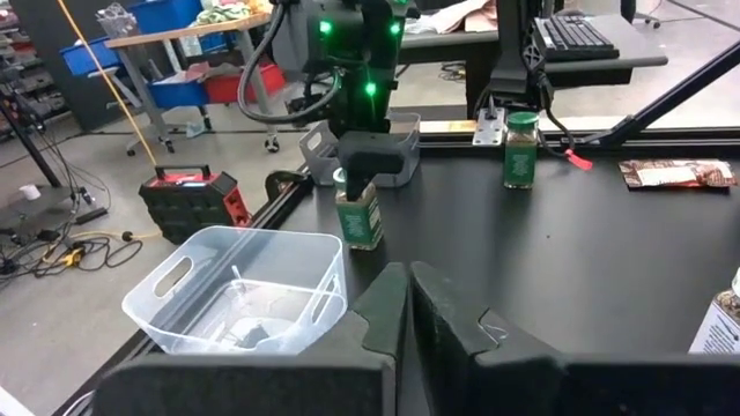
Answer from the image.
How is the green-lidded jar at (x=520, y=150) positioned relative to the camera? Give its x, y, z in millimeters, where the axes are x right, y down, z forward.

212, -87, 536

